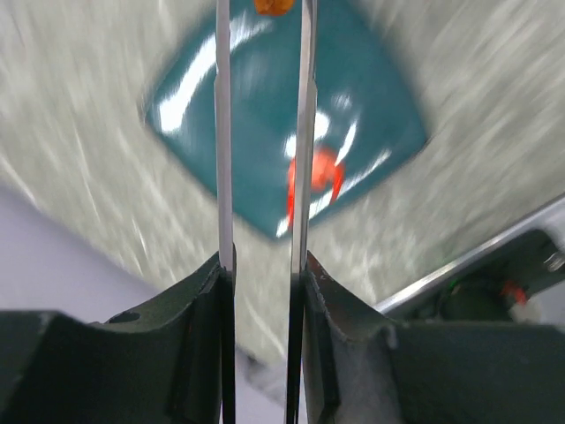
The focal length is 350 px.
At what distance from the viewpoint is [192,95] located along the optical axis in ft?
0.886

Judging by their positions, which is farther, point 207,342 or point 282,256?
point 282,256

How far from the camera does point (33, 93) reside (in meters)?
0.296

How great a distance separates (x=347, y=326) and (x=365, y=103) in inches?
8.92

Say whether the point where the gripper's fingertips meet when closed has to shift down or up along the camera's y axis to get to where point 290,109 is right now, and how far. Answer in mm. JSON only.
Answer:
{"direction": "up", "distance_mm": 100}

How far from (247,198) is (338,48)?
0.461ft

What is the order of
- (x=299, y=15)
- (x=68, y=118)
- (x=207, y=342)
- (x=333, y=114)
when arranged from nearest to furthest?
1. (x=207, y=342)
2. (x=299, y=15)
3. (x=333, y=114)
4. (x=68, y=118)

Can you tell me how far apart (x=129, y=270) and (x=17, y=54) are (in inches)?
9.03

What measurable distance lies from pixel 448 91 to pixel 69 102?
0.316 metres

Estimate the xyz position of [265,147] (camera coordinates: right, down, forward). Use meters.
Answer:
(-0.013, -0.056, 0.288)

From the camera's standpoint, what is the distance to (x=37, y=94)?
296mm

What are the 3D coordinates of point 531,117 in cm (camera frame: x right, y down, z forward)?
(20.0, -7.7, 27.3)

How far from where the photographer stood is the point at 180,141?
0.288m

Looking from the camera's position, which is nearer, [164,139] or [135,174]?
[164,139]

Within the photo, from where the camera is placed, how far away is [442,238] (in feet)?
1.106

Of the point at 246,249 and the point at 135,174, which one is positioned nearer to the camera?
the point at 135,174

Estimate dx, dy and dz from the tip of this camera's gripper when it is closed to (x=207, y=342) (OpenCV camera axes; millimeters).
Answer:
(-14, 17, -55)

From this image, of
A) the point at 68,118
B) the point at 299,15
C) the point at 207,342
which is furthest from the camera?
the point at 68,118

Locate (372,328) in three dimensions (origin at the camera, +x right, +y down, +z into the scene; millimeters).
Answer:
(18, 23, 69)

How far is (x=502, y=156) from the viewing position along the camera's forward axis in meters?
0.291

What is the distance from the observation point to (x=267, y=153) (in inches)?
11.44

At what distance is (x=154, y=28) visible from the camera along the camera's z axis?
263mm

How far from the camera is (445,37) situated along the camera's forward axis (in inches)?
9.84

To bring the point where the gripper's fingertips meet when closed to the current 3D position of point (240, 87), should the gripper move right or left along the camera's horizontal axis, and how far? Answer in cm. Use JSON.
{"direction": "left", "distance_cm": 2.5}

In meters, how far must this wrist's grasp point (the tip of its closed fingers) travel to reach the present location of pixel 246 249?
0.216

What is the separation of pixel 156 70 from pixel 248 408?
16.25 inches
